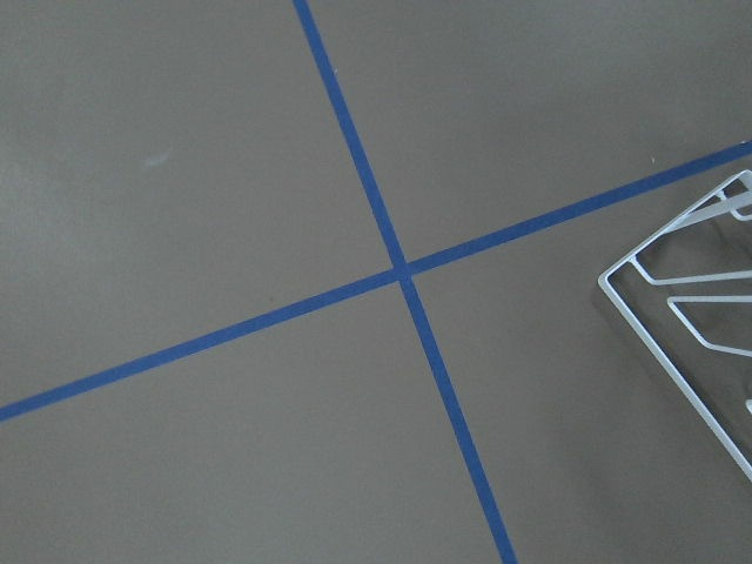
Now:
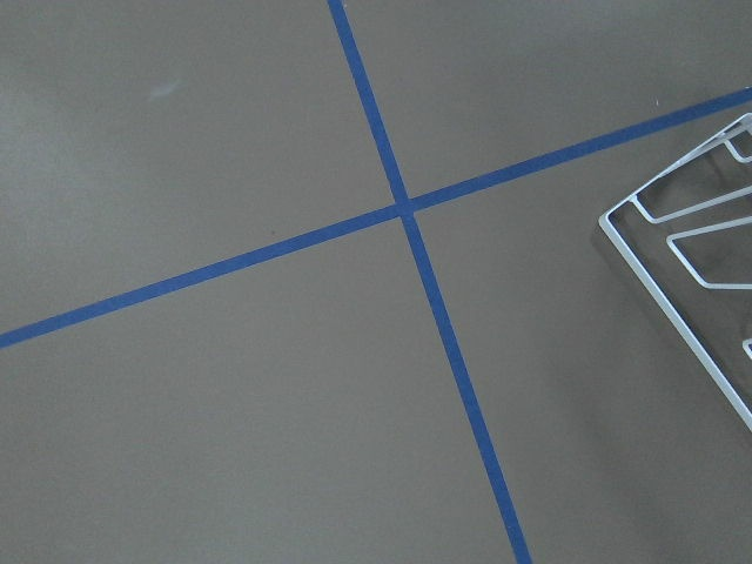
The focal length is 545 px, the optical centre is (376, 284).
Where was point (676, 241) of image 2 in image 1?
[677, 303]
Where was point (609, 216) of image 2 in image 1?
[608, 278]
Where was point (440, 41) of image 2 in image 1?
[433, 103]
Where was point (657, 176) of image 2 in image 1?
[656, 235]
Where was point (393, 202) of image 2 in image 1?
[391, 266]
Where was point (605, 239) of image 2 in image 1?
[605, 298]
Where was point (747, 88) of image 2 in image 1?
[743, 142]
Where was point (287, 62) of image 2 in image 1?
[280, 127]
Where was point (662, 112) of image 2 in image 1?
[658, 169]
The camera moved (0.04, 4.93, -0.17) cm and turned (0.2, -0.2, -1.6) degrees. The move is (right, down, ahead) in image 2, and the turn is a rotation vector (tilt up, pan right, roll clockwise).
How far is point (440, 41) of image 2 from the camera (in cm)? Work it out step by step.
In image 1: (433, 103)
Lens distortion: small
Corrected for the turn = (433, 103) rotated by (-0.2, 0.2, 1.6) degrees = (440, 107)
Parallax in y = 107 − 41 = 66 px
Pixels from centre = 107 − 284 = -177 px
Depth = (focal length × move down − pixels from centre × move ahead) / parallax = (545 × 4.93 − (-177) × (-0.17)) / 66 = (2686.85 − 30.09) / 66 = 2656.76 / 66 = 40.3 cm
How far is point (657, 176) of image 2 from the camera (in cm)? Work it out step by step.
In image 1: (656, 235)
Lens distortion: small
Corrected for the turn = (656, 235) rotated by (-0.2, 0.2, 1.6) degrees = (660, 245)
Parallax in y = 245 − 176 = 69 px
Pixels from centre = 245 − 284 = -39 px
Depth = (focal length × move down − pixels from centre × move ahead) / parallax = (545 × 4.93 − (-39) × (-0.17)) / 69 = (2686.85 − 6.63) / 69 = 2680.22 / 69 = 38.8 cm
